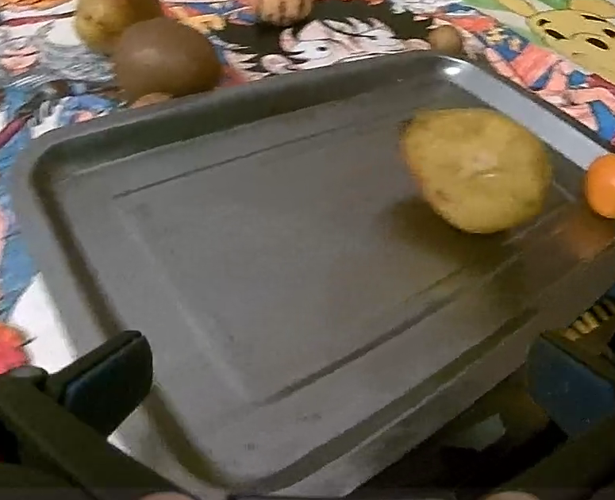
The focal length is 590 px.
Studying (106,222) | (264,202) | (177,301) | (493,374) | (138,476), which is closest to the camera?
(138,476)

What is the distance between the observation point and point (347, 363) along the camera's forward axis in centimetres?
21.2

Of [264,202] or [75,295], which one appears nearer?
[75,295]

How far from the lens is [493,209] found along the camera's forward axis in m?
0.237

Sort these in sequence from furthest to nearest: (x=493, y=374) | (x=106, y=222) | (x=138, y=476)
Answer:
1. (x=106, y=222)
2. (x=493, y=374)
3. (x=138, y=476)

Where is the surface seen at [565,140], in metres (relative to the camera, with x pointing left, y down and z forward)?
(-0.158, -0.065, 0.332)

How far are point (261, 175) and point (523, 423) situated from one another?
16.5 cm

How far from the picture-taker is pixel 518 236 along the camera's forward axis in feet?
0.895

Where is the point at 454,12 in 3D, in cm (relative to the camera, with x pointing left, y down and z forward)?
(-12.8, -20.8, 47.5)

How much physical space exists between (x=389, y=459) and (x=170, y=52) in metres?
0.241

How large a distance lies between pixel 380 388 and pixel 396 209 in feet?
0.329

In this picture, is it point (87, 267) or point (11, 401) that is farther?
point (87, 267)

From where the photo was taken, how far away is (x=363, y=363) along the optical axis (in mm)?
213

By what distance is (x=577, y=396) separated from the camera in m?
0.108

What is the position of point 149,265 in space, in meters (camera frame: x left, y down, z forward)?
(0.064, 0.007, 0.233)

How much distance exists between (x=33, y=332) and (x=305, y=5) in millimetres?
311

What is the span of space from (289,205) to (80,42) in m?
0.228

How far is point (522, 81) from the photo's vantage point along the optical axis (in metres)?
0.394

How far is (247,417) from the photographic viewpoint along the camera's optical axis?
191 millimetres

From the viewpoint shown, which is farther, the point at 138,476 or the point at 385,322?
the point at 385,322

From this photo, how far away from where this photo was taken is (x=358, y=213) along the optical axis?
27.3 cm

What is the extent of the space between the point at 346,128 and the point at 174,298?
5.93 inches

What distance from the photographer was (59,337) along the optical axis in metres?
0.214
